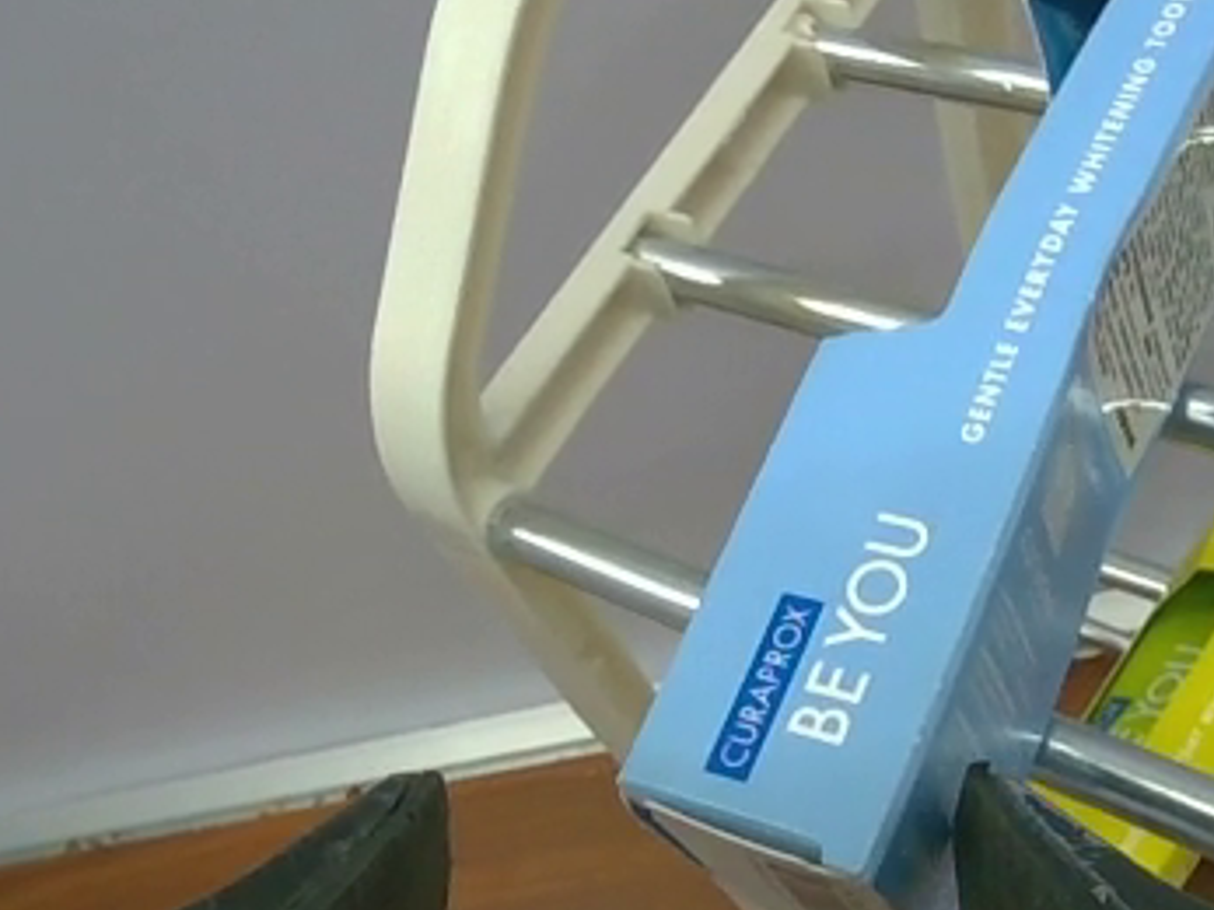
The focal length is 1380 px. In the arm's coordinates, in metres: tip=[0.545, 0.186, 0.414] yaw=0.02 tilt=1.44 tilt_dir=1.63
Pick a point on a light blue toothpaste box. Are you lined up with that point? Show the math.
Light blue toothpaste box: pixel (879, 645)
Going straight down, the gripper lands at: (697, 799)
Offset right in the image ≈ 0.021 m
Offset up in the image ≈ 0.015 m
Image right, in the arm's axes = (cos(yaw), sin(yaw)) = (cos(0.02), sin(0.02)) = (1.000, 0.020)
Image up, in the arm's axes = (-sin(yaw), cos(yaw)) = (-0.020, 1.000)
Move = offset right * image right + offset up * image up = 0.021 * (1.000, 0.020) + 0.015 * (-0.020, 1.000) = (0.021, 0.015) m
Target = tip + move = (0.545, 0.186) + (0.021, 0.015) = (0.566, 0.201) m
Length of the move = sqrt(0.021^2 + 0.015^2) = 0.026 m
Lined up (within 0.02 m)? 0.026 >= 0.02, so no
